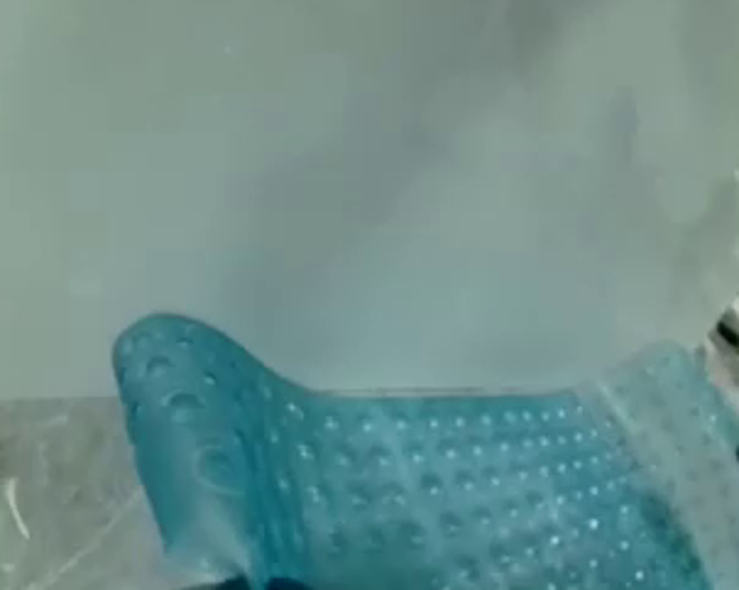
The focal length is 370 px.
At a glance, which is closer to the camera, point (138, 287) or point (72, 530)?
point (72, 530)

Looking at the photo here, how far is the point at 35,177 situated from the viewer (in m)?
0.164

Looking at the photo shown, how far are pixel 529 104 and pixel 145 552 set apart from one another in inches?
16.27

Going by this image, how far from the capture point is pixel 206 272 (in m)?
0.246

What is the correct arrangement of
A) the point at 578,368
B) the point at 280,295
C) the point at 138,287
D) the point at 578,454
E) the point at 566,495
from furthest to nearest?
the point at 578,368 > the point at 578,454 > the point at 566,495 > the point at 280,295 > the point at 138,287

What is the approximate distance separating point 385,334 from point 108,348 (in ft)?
0.788

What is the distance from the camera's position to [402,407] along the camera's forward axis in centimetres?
37.2

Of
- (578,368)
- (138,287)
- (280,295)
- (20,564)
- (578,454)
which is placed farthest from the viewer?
(578,368)

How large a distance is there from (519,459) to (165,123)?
42.7cm

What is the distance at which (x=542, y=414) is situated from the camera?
458 millimetres

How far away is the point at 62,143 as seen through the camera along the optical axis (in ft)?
0.543

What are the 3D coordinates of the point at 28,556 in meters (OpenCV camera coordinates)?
(-0.196, 0.151, 0.118)

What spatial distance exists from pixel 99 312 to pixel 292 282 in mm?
146

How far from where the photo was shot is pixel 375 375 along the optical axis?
14.77 inches

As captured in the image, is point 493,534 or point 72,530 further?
point 493,534

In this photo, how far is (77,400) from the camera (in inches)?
9.03

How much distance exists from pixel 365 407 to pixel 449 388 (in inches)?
5.00

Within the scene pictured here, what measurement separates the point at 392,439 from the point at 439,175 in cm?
22.4

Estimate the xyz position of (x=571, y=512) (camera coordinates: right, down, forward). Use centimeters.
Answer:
(22.5, 20.5, 34.6)

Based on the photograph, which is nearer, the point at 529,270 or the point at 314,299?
the point at 314,299

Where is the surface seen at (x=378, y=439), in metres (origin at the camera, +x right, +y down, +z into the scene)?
(0.013, 0.129, 0.328)

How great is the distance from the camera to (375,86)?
0.770 ft

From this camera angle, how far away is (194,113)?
19.5 cm
